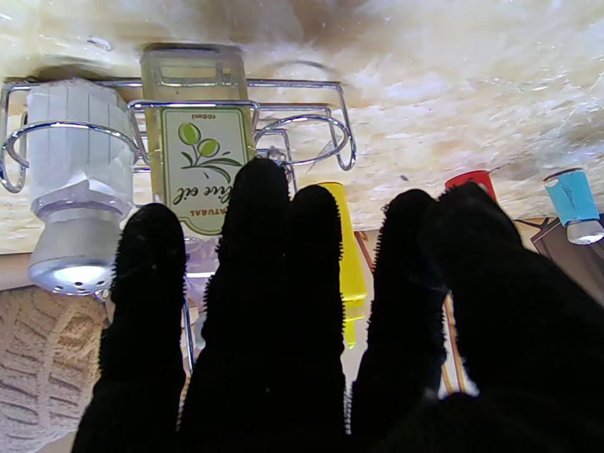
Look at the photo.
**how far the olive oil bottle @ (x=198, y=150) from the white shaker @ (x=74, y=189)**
5.3cm

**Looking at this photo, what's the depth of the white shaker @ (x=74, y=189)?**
14.0cm

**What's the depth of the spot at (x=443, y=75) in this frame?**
20.4cm

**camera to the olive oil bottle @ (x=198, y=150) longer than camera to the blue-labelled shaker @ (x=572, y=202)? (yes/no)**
no

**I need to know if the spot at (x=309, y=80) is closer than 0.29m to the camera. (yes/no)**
yes

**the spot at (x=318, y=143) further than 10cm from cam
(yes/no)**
yes

